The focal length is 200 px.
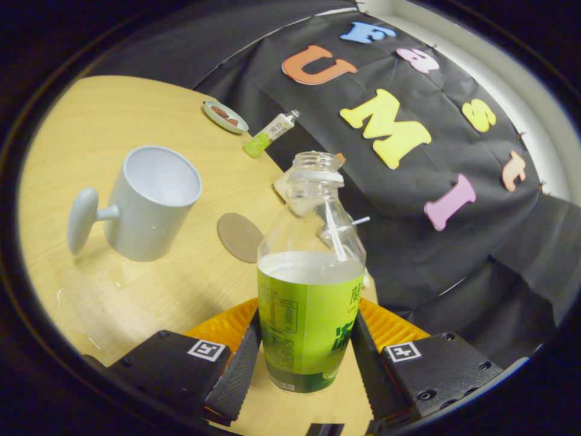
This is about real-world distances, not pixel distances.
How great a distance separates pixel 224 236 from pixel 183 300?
138 millimetres

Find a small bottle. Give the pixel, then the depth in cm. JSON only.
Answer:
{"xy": [271, 134], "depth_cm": 51.8}

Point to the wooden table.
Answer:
(117, 109)

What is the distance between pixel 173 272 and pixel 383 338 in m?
0.203

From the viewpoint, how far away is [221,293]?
210mm

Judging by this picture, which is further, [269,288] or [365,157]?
[365,157]

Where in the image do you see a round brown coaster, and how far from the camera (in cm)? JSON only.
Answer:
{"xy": [241, 236], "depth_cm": 32.1}

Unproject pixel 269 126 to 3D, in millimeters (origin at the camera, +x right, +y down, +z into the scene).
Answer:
(-66, -300, 503)

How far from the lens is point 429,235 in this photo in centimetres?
69.1

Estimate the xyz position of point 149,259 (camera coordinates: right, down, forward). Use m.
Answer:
(-0.144, 0.046, 0.154)

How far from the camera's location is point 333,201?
105mm

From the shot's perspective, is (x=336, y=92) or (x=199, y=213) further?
(x=336, y=92)

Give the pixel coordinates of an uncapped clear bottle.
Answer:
[307,284]

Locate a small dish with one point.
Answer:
(226,116)

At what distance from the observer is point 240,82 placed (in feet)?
2.292

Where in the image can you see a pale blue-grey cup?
(150, 203)

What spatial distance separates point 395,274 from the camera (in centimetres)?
76.0

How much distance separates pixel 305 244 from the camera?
93mm

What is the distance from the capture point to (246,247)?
315 mm

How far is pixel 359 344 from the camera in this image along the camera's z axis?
8.1 cm

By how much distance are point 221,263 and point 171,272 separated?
0.271ft

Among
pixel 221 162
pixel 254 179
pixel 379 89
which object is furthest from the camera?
pixel 379 89

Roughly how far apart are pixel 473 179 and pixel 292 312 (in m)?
1.007
